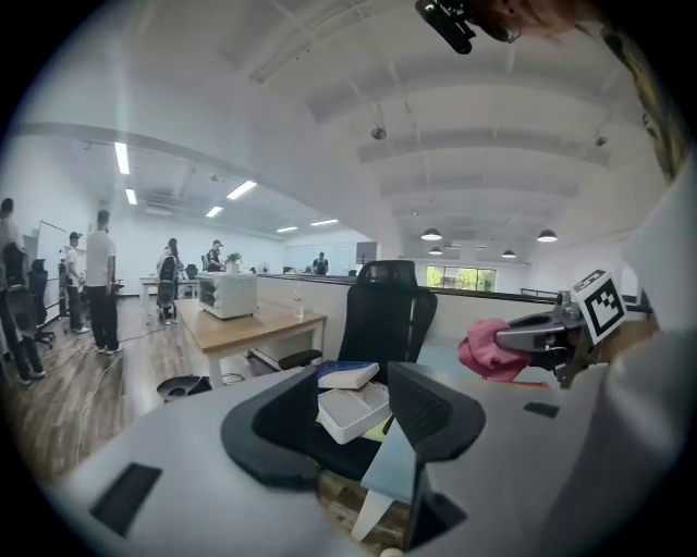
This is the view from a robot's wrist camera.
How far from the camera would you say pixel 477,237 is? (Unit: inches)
191.6 in

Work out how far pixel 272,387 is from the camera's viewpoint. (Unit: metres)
0.062 m

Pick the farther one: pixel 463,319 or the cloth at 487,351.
pixel 463,319

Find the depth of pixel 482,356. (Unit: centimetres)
19.9 cm

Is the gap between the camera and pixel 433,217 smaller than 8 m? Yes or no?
yes

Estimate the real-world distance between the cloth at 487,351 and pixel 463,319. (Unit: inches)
27.1 in

